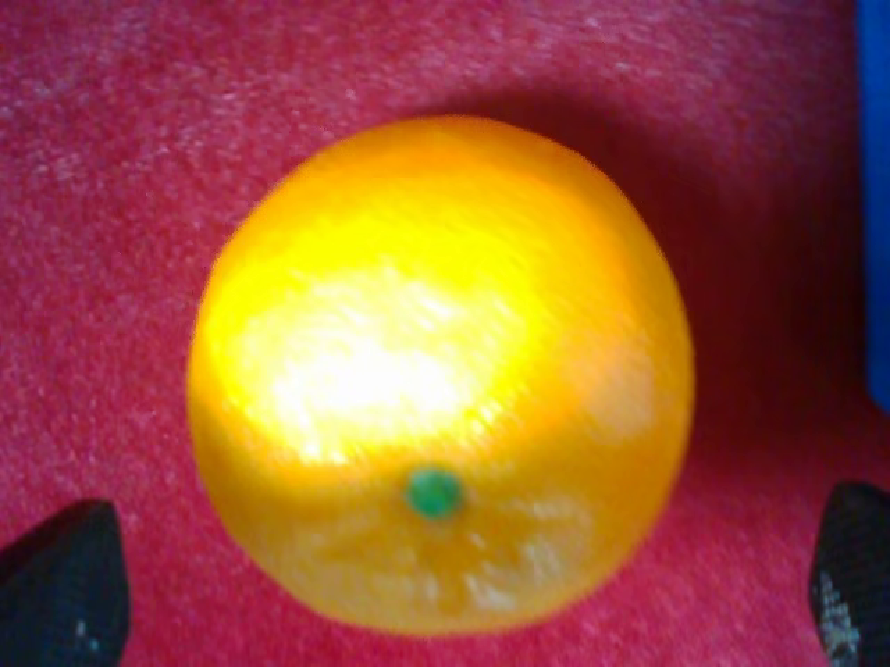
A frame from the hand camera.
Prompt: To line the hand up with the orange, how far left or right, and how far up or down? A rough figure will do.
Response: Left 0 centimetres, up 4 centimetres.

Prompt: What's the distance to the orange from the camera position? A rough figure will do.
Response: 10 centimetres.

